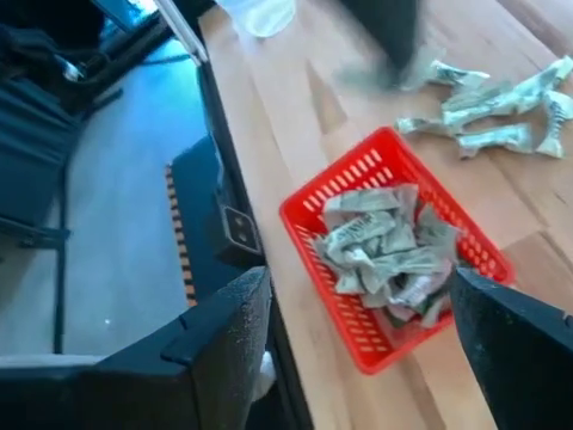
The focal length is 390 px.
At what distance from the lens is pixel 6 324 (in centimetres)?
210.1

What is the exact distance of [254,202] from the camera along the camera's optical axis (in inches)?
16.42

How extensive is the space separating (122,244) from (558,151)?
1877 millimetres

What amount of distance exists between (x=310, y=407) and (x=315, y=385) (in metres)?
0.02

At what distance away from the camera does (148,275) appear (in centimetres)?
170.4

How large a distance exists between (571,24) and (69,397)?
420mm

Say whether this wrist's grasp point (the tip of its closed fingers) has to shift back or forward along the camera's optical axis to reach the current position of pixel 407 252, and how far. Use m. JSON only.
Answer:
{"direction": "forward", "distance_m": 0.171}

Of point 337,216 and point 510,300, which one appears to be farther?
point 337,216

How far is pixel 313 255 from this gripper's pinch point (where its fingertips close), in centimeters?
19.5

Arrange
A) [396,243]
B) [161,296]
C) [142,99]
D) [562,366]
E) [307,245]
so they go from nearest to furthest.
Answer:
[562,366] → [396,243] → [307,245] → [161,296] → [142,99]

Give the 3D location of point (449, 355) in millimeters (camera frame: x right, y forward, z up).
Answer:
(117, 266, -101)

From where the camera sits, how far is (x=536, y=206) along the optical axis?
0.27 meters

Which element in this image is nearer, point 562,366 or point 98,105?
point 562,366

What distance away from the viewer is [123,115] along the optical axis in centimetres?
234.7

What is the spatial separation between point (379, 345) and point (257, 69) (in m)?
0.38

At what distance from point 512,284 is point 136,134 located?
221.1 cm

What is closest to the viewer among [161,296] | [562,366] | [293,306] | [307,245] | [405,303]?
[562,366]

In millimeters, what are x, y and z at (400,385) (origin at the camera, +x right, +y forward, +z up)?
(84, 276, -125)

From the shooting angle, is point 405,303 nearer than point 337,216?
Yes

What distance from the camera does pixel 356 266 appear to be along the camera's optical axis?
0.29m

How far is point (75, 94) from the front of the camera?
0.70 metres

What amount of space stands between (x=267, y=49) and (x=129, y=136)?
1.91 meters

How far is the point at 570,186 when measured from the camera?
0.864 ft

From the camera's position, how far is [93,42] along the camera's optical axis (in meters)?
0.75

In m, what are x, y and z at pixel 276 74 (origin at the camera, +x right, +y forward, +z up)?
(-0.011, 0.480, 0.172)

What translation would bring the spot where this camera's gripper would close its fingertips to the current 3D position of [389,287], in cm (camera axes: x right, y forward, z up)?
(5.2, 16.7, -3.3)

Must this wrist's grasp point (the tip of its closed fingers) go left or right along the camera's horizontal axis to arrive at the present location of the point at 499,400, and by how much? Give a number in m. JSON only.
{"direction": "right", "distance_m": 0.023}
